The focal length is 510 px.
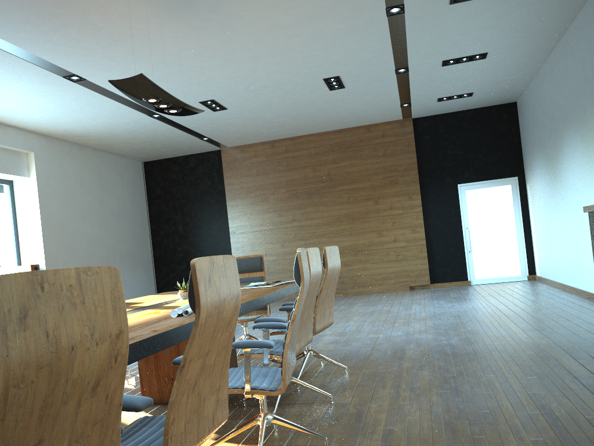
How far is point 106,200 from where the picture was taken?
1107cm

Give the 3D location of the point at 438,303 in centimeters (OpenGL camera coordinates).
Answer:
(235, -94, -855)

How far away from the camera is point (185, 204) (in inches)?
490

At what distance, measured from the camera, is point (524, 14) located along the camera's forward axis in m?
6.34

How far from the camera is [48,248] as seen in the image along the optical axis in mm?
9192

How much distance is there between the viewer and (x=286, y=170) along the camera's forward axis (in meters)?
11.7

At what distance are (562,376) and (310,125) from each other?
8072 mm

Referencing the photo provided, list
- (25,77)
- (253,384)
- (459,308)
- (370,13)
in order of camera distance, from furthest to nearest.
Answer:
(459,308) → (25,77) → (370,13) → (253,384)

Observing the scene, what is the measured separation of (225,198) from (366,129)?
3638mm

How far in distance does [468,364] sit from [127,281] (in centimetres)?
889

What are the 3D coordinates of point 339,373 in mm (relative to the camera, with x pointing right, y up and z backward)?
(371, -1115, -4538)

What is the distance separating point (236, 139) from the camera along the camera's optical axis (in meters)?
11.4

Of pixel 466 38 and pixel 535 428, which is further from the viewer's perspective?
pixel 466 38

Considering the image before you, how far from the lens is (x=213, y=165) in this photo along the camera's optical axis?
12.3 metres

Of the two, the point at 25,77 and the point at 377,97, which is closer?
the point at 25,77

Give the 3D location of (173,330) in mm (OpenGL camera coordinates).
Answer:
(-602, -409, -2508)

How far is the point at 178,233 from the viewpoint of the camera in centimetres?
1251

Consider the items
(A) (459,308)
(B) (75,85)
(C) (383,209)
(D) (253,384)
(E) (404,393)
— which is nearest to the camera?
(D) (253,384)

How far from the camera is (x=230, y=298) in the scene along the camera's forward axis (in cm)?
205

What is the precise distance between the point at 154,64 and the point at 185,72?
1.73 ft

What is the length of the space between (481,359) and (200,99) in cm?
599

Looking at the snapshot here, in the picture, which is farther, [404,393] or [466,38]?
[466,38]

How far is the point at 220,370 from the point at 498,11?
19.4 feet
